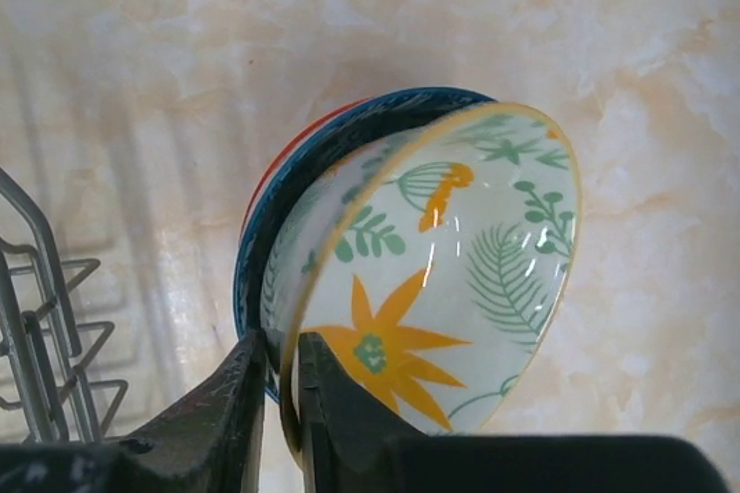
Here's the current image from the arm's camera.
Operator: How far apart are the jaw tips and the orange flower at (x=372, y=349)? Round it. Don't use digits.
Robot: three centimetres
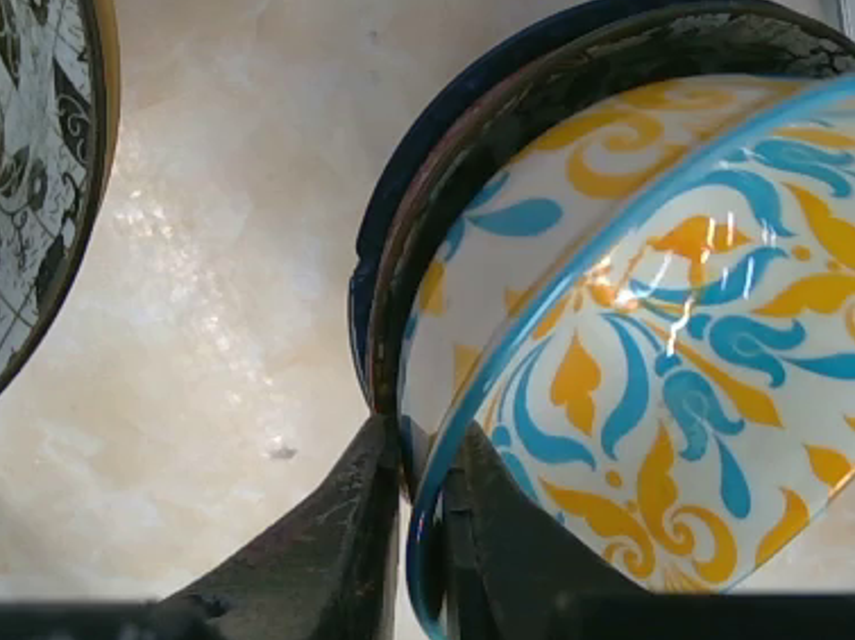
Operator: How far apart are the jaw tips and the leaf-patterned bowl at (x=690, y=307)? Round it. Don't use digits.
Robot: six centimetres
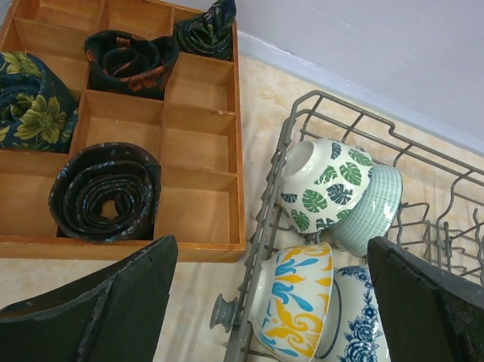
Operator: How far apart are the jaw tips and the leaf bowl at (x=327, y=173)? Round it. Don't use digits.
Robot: nineteen centimetres
